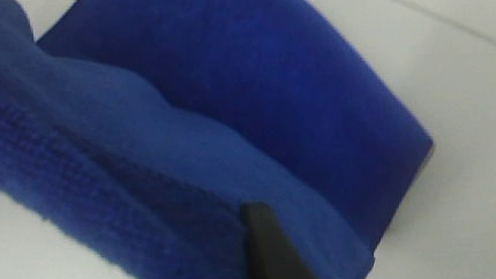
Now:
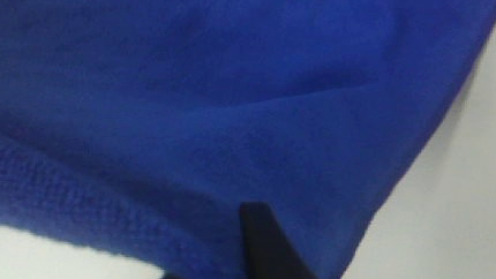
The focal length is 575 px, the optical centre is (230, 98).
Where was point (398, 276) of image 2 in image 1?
out of view
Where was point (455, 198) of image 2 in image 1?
out of view
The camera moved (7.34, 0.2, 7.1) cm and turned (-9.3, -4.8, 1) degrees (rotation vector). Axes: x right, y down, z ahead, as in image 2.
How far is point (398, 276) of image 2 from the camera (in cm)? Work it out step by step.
Same point in image 1: out of view, so can't triangulate
Estimated depth ≈ 35.8 cm
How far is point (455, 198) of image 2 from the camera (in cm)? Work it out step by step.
Same point in image 1: out of view, so can't triangulate
Estimated depth ≈ 35.8 cm
